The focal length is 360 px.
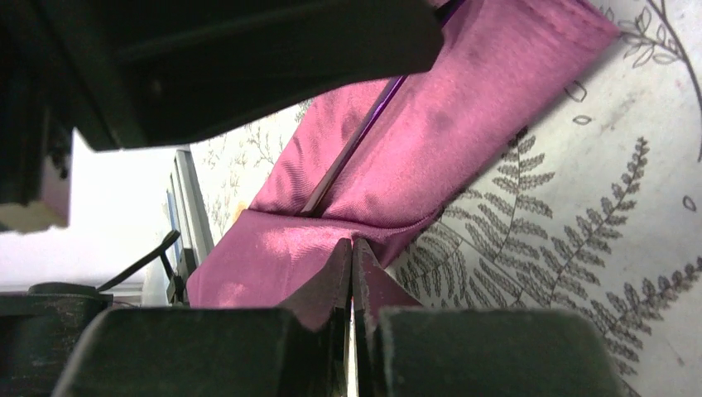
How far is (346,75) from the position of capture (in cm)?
9.1

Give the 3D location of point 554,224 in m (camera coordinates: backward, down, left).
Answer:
(-0.097, 0.006, -0.054)

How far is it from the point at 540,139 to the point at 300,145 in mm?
122

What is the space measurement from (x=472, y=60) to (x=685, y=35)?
1.92 inches

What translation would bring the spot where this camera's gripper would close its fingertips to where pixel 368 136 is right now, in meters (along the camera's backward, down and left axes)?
(0.003, -0.045, -0.007)

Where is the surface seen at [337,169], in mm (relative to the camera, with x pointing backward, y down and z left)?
(-160, -15, 8)

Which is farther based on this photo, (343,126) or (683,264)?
(343,126)

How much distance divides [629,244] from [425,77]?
0.08m

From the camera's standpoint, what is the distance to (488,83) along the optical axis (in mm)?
107

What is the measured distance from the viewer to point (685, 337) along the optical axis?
74 millimetres

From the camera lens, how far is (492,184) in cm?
11.3

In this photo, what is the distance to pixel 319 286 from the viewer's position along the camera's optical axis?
0.09m

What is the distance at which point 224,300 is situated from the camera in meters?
0.22

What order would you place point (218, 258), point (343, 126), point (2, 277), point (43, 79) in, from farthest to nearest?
point (2, 277) > point (218, 258) > point (343, 126) > point (43, 79)

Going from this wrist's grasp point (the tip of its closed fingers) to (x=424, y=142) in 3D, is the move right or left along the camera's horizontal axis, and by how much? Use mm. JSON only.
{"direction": "right", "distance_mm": 25}

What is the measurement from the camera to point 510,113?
0.342 feet

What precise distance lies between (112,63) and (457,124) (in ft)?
0.31

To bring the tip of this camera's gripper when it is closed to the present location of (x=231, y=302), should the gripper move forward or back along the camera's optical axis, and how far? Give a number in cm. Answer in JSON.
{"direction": "forward", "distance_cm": 7.0}

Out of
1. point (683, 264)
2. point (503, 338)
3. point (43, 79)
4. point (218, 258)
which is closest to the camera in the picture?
point (503, 338)

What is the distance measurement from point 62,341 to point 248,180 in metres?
0.17

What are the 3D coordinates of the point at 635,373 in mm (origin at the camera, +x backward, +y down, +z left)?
(-79, 38, -63)

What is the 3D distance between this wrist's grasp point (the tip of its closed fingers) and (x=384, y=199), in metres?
0.03

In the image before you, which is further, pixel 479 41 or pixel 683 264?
pixel 479 41

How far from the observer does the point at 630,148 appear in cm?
8.5

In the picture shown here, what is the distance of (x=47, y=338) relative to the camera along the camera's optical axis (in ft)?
0.82

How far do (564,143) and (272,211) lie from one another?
147 mm

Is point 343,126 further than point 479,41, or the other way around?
point 343,126
